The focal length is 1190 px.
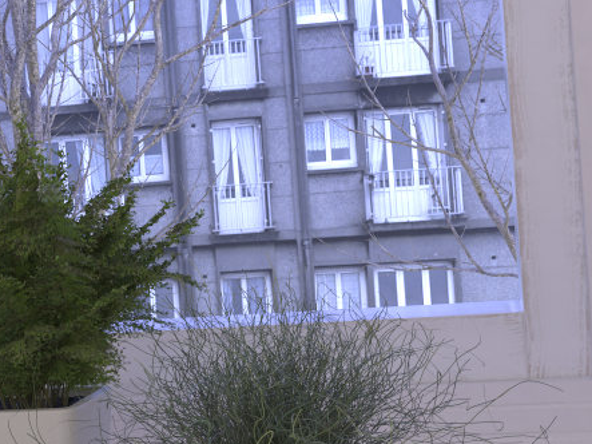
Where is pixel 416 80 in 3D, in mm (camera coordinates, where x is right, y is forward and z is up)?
(531, 5225, 623)

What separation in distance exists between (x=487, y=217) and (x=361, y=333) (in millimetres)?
3316

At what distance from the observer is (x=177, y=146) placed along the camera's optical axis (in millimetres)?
5403

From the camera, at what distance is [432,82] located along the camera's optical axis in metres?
5.21

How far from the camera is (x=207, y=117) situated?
17.6 ft

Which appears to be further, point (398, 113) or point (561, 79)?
point (398, 113)

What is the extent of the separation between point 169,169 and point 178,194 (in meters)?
0.12

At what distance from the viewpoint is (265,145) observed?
5339mm

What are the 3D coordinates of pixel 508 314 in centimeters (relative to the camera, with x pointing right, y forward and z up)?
(35, 194, -15)

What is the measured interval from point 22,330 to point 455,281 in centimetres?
396

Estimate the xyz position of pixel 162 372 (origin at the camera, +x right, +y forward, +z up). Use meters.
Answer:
(-0.23, 2.03, -0.26)

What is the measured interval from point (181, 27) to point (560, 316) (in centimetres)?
372

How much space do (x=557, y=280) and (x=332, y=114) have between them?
342 cm

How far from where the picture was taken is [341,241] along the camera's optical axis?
5.31m

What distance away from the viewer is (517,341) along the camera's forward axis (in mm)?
1939

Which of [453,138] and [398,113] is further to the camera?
[398,113]

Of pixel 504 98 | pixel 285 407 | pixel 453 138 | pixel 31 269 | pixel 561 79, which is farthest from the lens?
pixel 504 98

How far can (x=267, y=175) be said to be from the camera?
5.35 meters

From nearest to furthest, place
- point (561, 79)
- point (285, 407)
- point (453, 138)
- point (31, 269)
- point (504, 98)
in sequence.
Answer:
point (285, 407) → point (31, 269) → point (561, 79) → point (453, 138) → point (504, 98)

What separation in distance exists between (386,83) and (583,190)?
3411mm

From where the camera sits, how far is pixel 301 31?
529 cm

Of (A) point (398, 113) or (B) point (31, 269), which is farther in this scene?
(A) point (398, 113)

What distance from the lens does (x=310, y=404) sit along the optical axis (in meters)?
1.30
